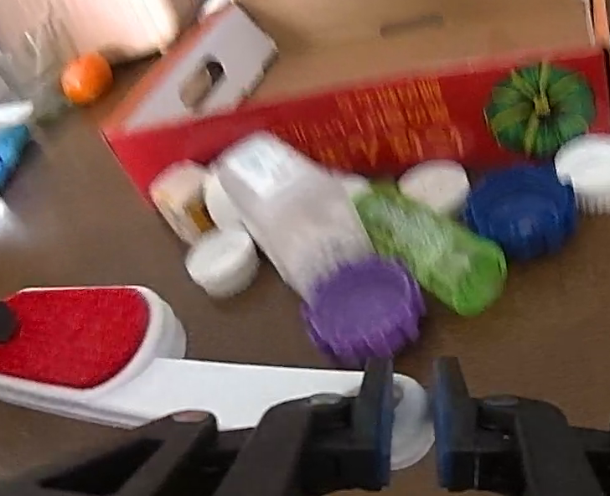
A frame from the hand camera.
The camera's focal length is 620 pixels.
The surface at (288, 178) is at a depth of 28.9 centimeters.
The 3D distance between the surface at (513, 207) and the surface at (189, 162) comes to 21.7 centimeters.
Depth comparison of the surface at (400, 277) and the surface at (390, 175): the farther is the surface at (390, 175).
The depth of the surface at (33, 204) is 56.8 centimeters.
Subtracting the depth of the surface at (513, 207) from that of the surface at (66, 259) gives 18.0 centimeters.
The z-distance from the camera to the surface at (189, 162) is 40.5 centimeters.
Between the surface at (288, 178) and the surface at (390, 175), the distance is 9.6 centimeters.
